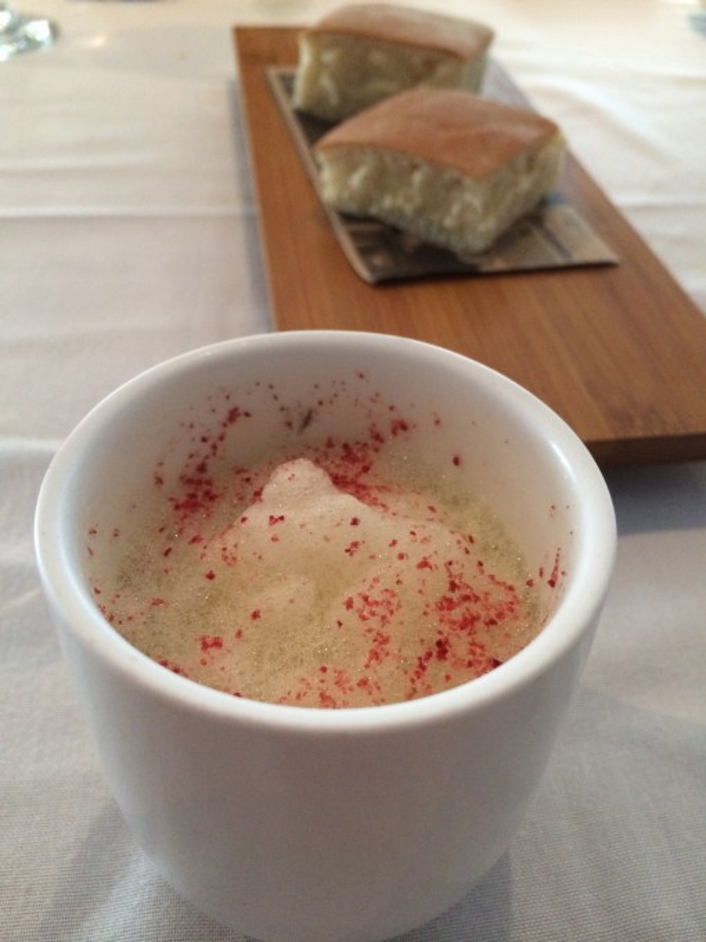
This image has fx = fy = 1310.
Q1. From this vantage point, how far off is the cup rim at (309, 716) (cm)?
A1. 17.0cm

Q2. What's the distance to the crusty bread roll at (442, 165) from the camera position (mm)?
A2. 337mm

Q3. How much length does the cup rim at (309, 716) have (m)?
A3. 0.078m

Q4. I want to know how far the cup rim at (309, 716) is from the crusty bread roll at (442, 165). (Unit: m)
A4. 0.203m

